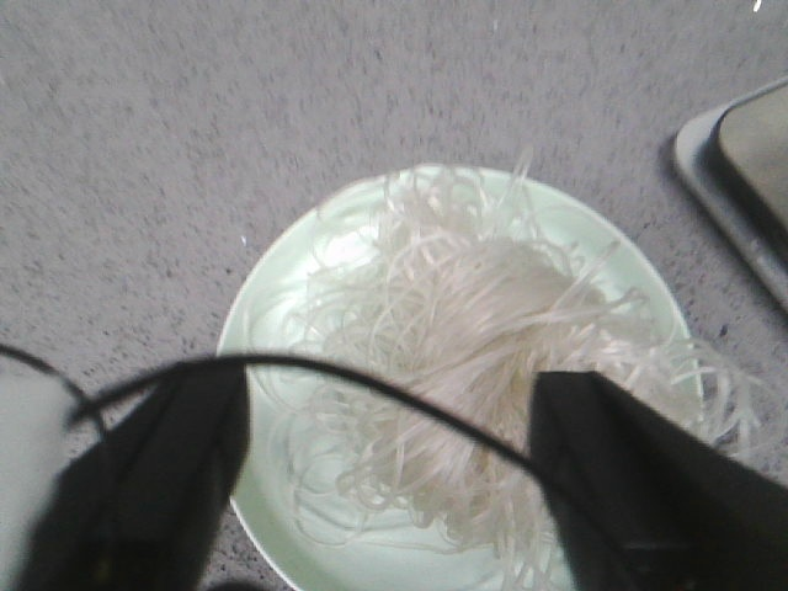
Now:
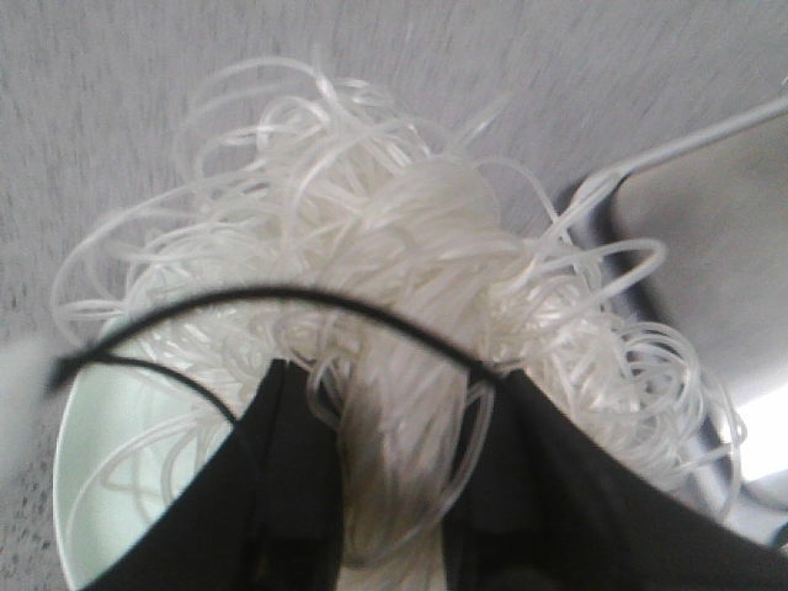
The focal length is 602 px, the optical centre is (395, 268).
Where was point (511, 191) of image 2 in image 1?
[610, 150]
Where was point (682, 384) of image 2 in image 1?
out of view
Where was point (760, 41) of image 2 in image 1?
out of view
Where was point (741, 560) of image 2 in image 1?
on the gripper
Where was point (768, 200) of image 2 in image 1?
out of view
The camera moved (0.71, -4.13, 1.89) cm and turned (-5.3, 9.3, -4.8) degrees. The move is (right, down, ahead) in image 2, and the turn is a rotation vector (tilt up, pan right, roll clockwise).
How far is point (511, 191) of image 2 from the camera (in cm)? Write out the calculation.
Same point in image 1: (610, 150)
Lens distortion: small
Without the rotation = (610, 150) rotated by (5.3, -9.3, 4.8) degrees = (519, 112)
Parallax in y = 112 - 191 = -79 px
Pixels from centre = 112 - 268 = -156 px
Depth = (focal length * move down - pixels from centre * move ahead) / parallax = (602 * (-4.13) - (-156) * 1.89) / (-79) = (-2486.26 - (-294.84)) / (-79) = -2191.42 / (-79) = 27.7 cm
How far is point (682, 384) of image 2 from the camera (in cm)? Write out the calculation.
Same point in image 1: out of view, so can't triangulate
Depth ~ 23.2 cm
